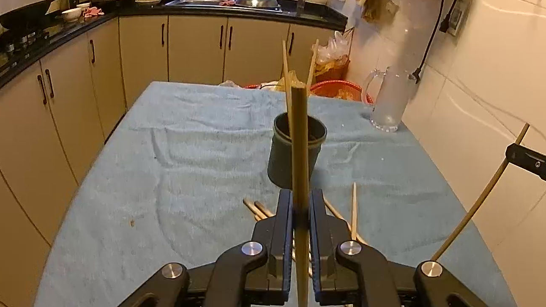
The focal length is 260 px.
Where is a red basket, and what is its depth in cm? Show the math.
Pixel: (329, 89)
Edge pixels: (312, 85), (361, 92)
Size in the image = sqrt((361 - 312)^2 + (92 - 85)^2) = 49 px
True size ≈ 21.1 cm
Distance from the camera = focal length * true size / size in the image = 260 * 21.1 / 49 = 112.0 cm
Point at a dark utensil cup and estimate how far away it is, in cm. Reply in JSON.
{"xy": [280, 150], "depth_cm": 37.8}
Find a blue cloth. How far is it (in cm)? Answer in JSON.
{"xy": [160, 195], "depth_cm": 33.8}
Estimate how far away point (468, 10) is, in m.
0.566
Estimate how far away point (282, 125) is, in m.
0.397
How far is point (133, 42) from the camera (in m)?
1.303
